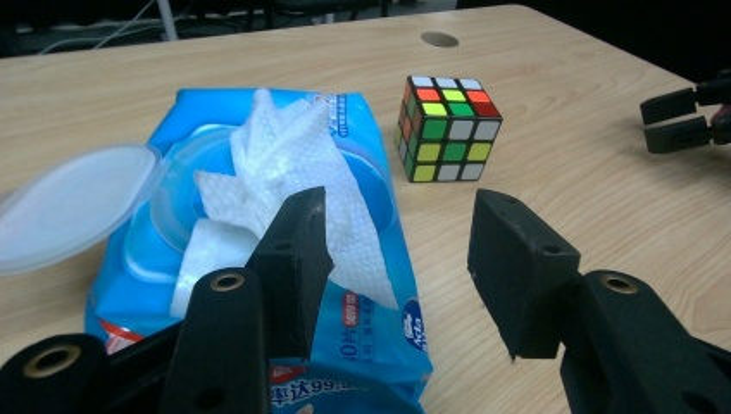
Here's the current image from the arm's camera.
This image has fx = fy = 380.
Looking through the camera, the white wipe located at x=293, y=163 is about 179 millimetres away.
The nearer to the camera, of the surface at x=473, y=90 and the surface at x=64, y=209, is the surface at x=64, y=209.
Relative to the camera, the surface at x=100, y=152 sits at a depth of 190 millimetres.
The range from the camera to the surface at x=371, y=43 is 450 millimetres.
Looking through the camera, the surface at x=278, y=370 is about 119 millimetres away.
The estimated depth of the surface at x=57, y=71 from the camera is 337 millimetres.
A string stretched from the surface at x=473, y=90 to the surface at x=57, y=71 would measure 366 millimetres.
